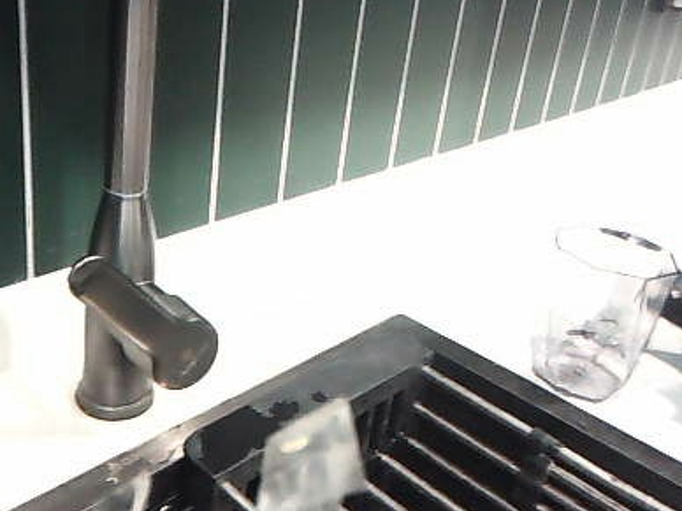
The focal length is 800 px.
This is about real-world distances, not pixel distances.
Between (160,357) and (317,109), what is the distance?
1.036ft

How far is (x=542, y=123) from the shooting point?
993 mm

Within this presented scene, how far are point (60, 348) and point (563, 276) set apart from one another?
1.104 ft

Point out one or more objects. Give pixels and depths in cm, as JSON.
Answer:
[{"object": "mug", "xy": [603, 313], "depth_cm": 54.3}, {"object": "slatted black rack", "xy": [535, 506], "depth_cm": 54.6}, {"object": "faucet", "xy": [130, 139], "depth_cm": 41.0}]

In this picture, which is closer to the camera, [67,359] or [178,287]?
[67,359]

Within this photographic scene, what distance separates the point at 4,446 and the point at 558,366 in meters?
0.366

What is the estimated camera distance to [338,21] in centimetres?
63.4

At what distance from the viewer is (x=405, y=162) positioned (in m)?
0.789

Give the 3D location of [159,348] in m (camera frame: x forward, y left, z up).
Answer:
(0.396, 0.091, -0.047)

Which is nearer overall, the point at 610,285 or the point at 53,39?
the point at 53,39

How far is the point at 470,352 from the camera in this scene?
597 mm

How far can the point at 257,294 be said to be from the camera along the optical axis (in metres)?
0.638

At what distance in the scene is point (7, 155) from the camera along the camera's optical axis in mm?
449

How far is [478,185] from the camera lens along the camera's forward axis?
90.1 centimetres

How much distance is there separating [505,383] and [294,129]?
0.829 ft

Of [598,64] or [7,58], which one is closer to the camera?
[7,58]

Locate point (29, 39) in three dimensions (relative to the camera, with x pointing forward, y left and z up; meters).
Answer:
(0.431, 0.175, 0.122)

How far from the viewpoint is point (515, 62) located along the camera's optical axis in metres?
0.884
